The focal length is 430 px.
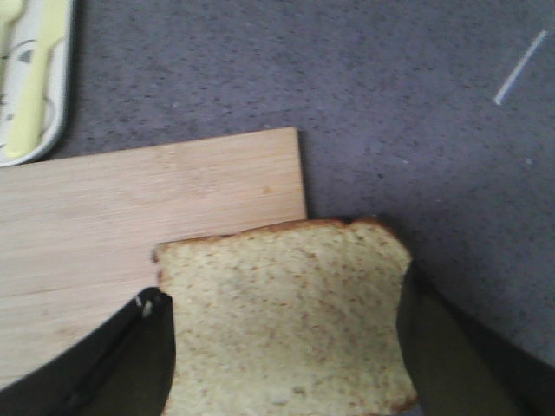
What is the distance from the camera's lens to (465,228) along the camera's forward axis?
0.893 feet

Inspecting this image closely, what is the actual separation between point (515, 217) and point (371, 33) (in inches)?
6.55

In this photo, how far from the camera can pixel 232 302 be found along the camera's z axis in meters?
0.241

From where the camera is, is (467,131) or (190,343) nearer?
(190,343)

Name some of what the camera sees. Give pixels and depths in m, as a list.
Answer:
- bread (282, 316): 0.237 m

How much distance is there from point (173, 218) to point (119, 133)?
84mm

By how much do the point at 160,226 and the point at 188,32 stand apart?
161 millimetres

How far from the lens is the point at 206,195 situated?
0.272 metres

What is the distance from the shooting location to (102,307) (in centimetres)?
25.5

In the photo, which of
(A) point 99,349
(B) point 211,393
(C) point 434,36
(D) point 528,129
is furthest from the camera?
(C) point 434,36

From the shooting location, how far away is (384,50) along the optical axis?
31.8 cm

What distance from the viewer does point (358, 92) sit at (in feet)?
1.011

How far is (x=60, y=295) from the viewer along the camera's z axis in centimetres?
25.7

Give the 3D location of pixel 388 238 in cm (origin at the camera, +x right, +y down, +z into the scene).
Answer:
(6.4, 2.3, 24.2)

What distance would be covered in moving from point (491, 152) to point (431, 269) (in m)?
0.091

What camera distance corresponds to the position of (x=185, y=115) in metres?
0.309

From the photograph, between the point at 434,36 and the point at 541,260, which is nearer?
the point at 541,260

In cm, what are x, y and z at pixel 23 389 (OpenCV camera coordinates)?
(-4.1, 3.1, 7.0)
